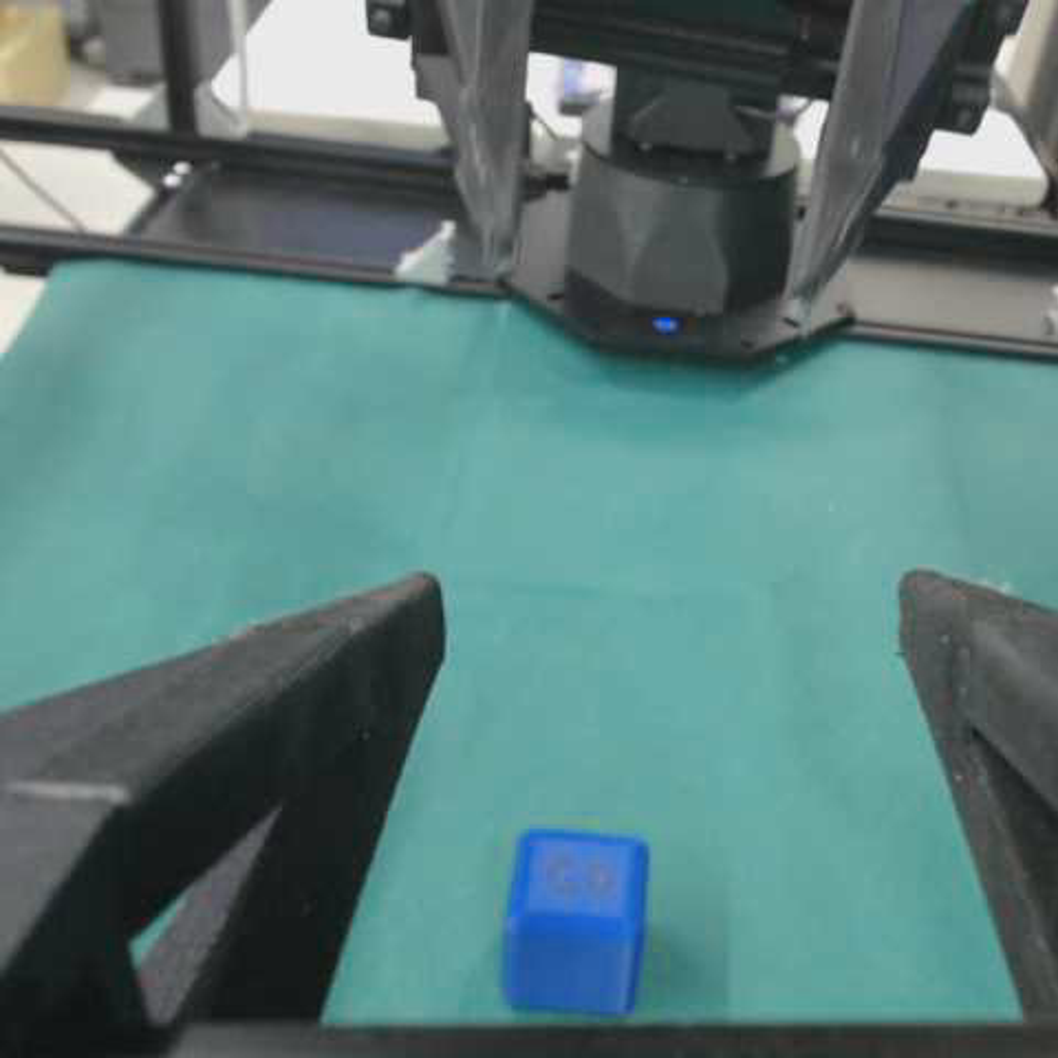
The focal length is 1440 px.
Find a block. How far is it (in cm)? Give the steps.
Pixel: (576, 915)
Edges: (506, 918), (644, 927)
Apparent size = √((644 - 506)² + (927 - 918)²) = 138 px
Real size ≈ 3.7 cm
Depth = focal length × real size / apparent size = 1440 × 3.7 / 138 = 38.6 cm
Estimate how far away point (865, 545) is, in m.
0.599
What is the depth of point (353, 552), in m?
0.545
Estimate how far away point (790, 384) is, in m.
0.683
